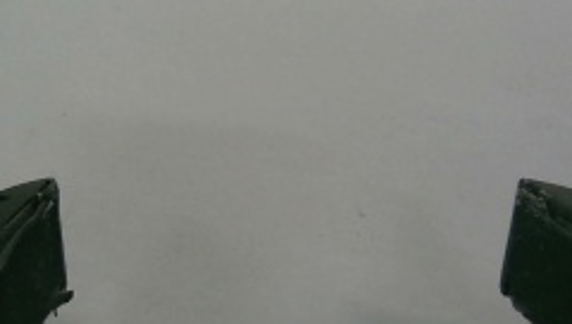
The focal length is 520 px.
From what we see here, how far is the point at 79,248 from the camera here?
0.127m

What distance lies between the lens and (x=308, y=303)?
0.411 feet

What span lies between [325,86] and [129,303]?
91 millimetres

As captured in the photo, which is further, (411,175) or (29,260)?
(411,175)

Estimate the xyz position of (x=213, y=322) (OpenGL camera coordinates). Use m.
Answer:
(-0.017, -0.038, -0.120)

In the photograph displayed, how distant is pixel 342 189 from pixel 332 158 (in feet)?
0.036

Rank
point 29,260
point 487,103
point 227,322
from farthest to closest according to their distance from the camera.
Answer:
point 487,103 > point 227,322 > point 29,260

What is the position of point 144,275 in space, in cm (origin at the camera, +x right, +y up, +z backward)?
(-3.5, -2.8, -12.5)

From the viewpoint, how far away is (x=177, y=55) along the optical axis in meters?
0.174

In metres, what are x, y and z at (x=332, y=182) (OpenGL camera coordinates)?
(0.013, -0.006, -0.147)

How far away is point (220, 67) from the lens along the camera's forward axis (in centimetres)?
17.2

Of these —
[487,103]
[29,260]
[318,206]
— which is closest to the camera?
[29,260]

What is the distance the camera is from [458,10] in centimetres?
19.9

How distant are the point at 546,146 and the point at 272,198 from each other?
8.4 centimetres

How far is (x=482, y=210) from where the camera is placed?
146mm

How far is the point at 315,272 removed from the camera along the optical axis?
0.130 meters

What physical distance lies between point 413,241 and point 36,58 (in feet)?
0.435

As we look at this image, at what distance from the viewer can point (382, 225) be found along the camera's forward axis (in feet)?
0.461

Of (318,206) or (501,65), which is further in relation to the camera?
(501,65)

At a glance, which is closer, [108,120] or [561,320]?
[561,320]

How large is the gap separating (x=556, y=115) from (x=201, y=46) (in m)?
0.116

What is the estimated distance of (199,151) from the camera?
15.0 centimetres

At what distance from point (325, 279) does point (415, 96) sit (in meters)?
0.072
